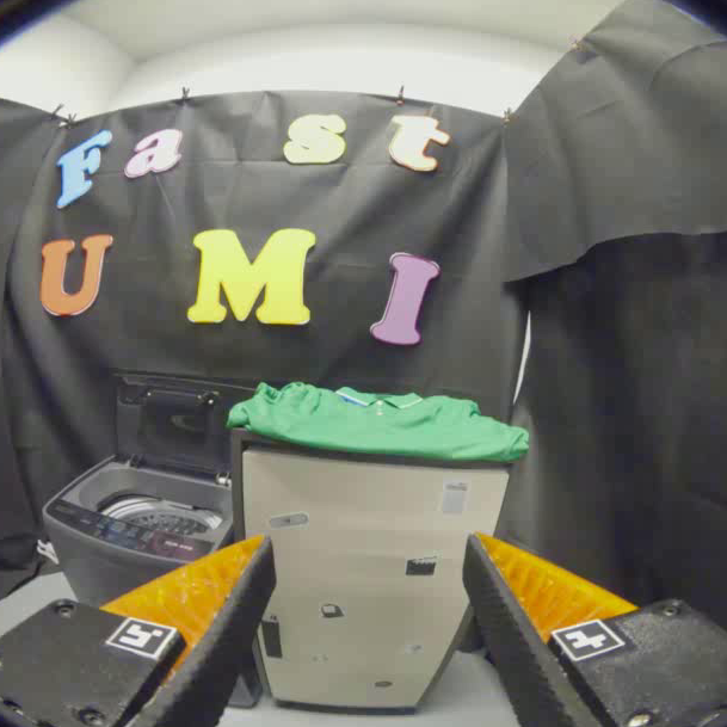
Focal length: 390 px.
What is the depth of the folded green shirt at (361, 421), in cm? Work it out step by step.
Actual size ≈ 41.5 cm
Edges: (230, 409), (529, 437)
Size in pixels = √((529 - 230)² + (437 - 409)²) = 300 px
Depth = focal length × actual size / size in pixels = 390 × 41.5 / 300 = 54.0 cm
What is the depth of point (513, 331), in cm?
103.3
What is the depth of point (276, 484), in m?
0.49
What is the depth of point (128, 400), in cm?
74.4
